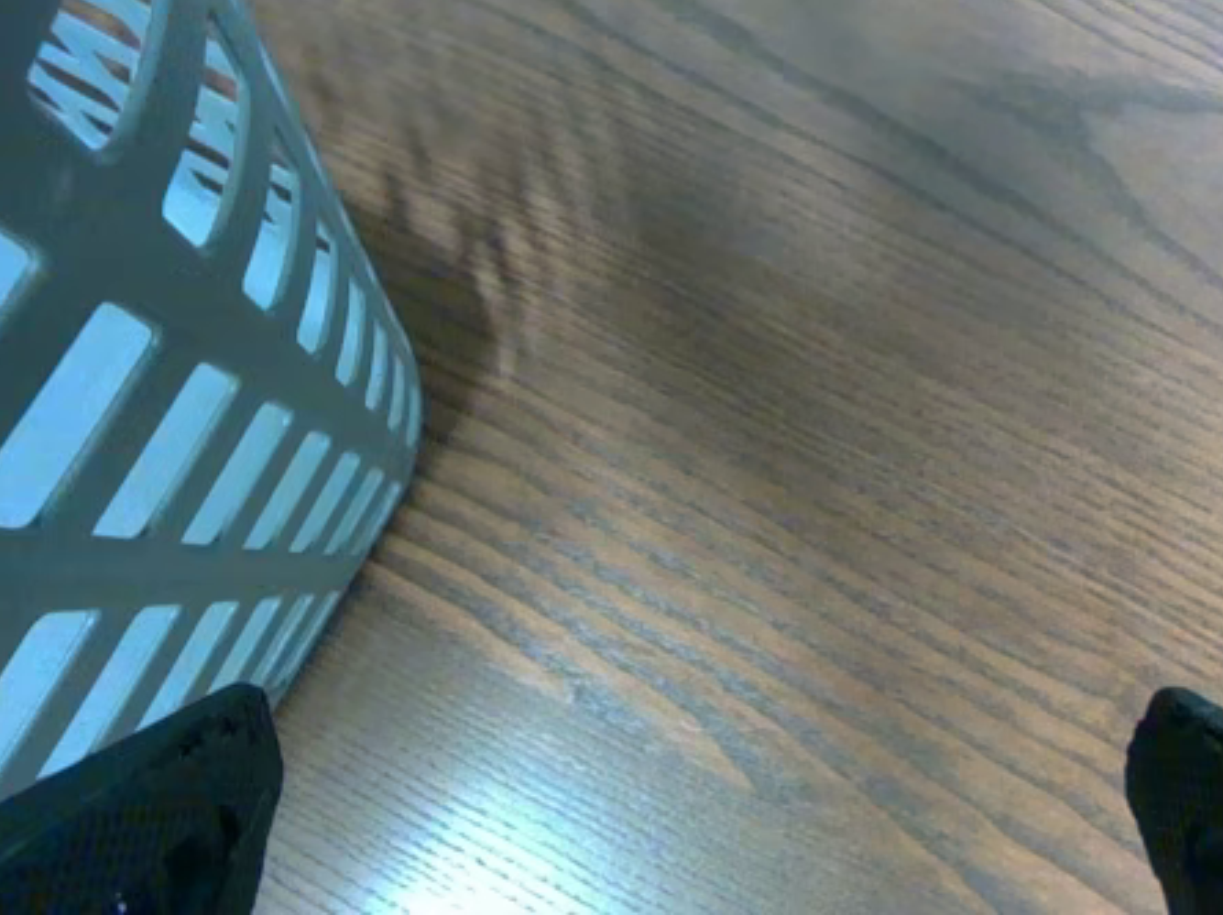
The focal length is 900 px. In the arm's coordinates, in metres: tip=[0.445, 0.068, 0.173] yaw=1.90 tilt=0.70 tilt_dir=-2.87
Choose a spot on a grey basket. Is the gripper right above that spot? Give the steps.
Grey basket: pixel (119, 388)
Where the gripper would land: (663, 679)
Offset right in the image ≈ -0.065 m
Offset up in the image ≈ 0.036 m
Image right, in the arm's axes = (cos(yaw), sin(yaw)) = (cos(1.90), sin(1.90)) = (-0.323, 0.946)
Image up, in the arm's axes = (-sin(yaw), cos(yaw)) = (-0.946, -0.323)
Move = offset right · image right + offset up · image up = -0.065 · (-0.323, 0.946) + 0.036 · (-0.946, -0.323) = (-0.013, -0.073) m
Goal = tip + move = (0.445, 0.068) + (-0.013, -0.073) = (0.432, -0.005) m
Length of the move = √((-0.013)² + (-0.073)²) = 0.074 m
Lined up (within 0.02 m)? 0.074 ≥ 0.02, so no
